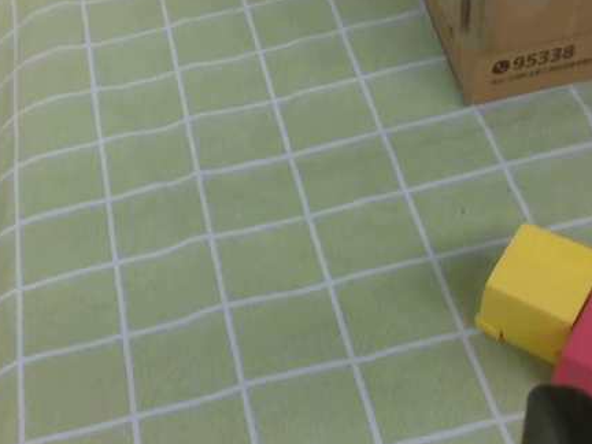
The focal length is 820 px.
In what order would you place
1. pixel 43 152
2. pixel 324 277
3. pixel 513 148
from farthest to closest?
pixel 43 152 > pixel 513 148 > pixel 324 277

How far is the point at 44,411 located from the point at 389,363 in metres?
0.151

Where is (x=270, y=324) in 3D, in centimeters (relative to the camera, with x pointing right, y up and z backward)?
(-1.1, -4.6, -37.1)

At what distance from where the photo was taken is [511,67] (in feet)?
1.361

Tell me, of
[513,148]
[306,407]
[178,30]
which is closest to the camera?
[306,407]

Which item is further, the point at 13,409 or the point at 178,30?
the point at 178,30

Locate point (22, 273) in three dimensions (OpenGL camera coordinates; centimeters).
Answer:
(-13.5, -2.5, -40.4)

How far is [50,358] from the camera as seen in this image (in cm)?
37.2

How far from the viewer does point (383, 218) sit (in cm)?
40.0

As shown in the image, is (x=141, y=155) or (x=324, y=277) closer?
(x=324, y=277)

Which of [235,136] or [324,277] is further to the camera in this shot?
[235,136]

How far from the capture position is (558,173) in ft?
1.330

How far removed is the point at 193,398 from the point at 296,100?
0.591 ft

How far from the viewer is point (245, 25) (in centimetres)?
49.6

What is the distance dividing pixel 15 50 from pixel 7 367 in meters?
0.225

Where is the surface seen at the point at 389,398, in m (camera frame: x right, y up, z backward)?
(0.039, -0.073, -0.345)

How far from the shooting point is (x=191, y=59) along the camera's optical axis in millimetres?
482

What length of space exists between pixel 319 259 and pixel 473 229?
0.073 meters

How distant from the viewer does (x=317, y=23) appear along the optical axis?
0.490 m

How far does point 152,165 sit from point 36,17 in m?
0.158

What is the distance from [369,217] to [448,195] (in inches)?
1.58

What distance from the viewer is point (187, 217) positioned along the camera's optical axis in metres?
0.412

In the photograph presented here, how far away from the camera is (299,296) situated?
0.378 meters
